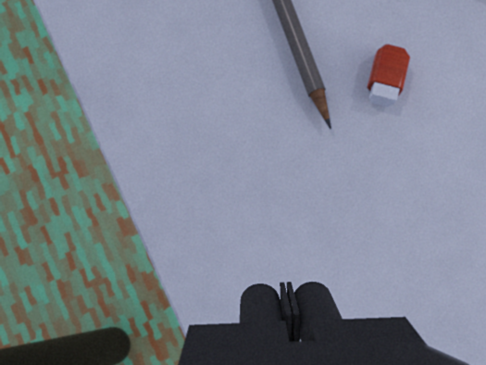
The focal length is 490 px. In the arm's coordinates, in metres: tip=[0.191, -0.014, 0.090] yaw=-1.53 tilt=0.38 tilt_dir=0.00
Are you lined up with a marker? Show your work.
Marker: pixel (298, 43)
Where the gripper would land: (264, 300)
Gap right in the image ≈ 0.032 m
Gap up in the image ≈ 0.188 m
Image right, in the arm's axes = (cos(yaw), sin(yaw)) = (cos(-1.53), sin(-1.53)) = (0.041, -0.999)
Image up, in the arm's axes = (-sin(yaw), cos(yaw)) = (0.999, 0.041)
Move = gap right × image right + gap up × image up = 0.032 × (0.041, -0.999) + 0.188 × (0.999, 0.041) = (0.189, -0.024) m
Goal = tip + move = (0.191, -0.014) + (0.189, -0.024) = (0.380, -0.038) m
Length of the move = √(0.189² + (-0.024)²) = 0.191 m
Lined up (within 0.02 m)? 0.191 ≥ 0.02, so no
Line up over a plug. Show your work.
Plug: pixel (388, 74)
Where the gripper would land: (264, 300)
Gap right in the image ≈ 0.097 m
Gap up in the image ≈ 0.159 m
Image right, in the arm's axes = (cos(yaw), sin(yaw)) = (cos(-1.53), sin(-1.53)) = (0.041, -0.999)
Image up, in the arm's axes = (-sin(yaw), cos(yaw)) = (0.999, 0.041)
Move = gap right × image right + gap up × image up = 0.097 × (0.041, -0.999) + 0.159 × (0.999, 0.041) = (0.163, -0.090) m
Goal = tip + move = (0.191, -0.014) + (0.163, -0.090) = (0.354, -0.104) m
Length of the move = √(0.163² + (-0.090)²) = 0.186 m
Lined up already (within 0.02 m)? 0.186 ≥ 0.02, so no
